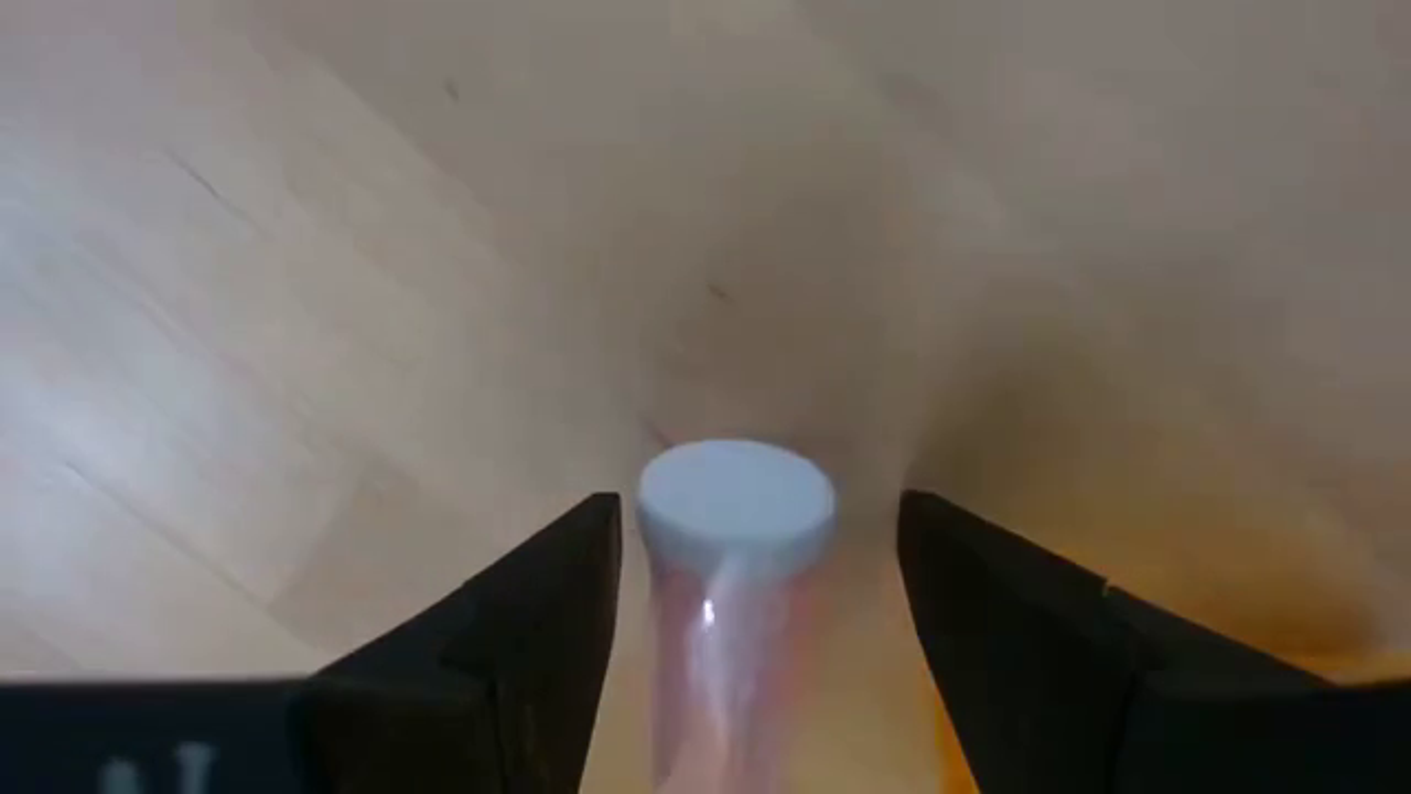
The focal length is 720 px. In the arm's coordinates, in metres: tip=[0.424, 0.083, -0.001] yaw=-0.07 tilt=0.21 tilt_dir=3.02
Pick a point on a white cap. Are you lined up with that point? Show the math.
White cap: pixel (735, 503)
Spot straight below the gripper: (772, 521)
Error right in the picture ≈ -0.004 m
Error up in the picture ≈ 0.006 m
Picture right, in the arm's axes = (cos(yaw), sin(yaw)) = (cos(-0.07), sin(-0.07)) = (0.998, -0.070)
Picture up, in the arm's axes = (-sin(yaw), cos(yaw)) = (0.070, 0.998)
Move = error right × picture right + error up × picture up = -0.004 × (0.998, -0.070) + 0.006 × (0.070, 0.998) = (-0.004, 0.006) m
New position = tip + move = (0.424, 0.083) + (-0.004, 0.006) = (0.420, 0.089) m
Distance to move = √((-0.004)² + 0.006²) = 0.007 m
Lined up (within 0.02 m)? 0.007 < 0.02, so yes
